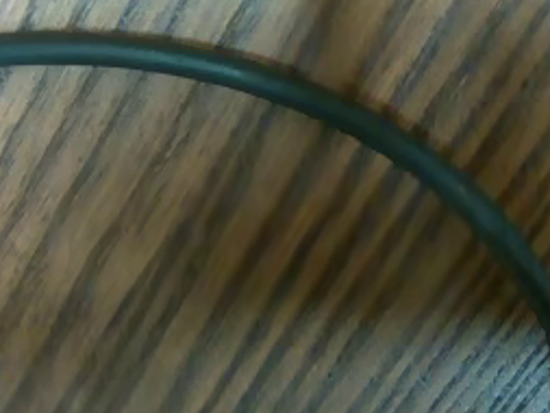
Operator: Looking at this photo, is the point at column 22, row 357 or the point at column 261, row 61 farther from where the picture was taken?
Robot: the point at column 22, row 357
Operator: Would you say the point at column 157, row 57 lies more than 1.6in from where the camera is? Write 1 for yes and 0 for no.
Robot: 1
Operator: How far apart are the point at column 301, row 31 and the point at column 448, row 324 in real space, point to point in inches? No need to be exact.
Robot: 2in
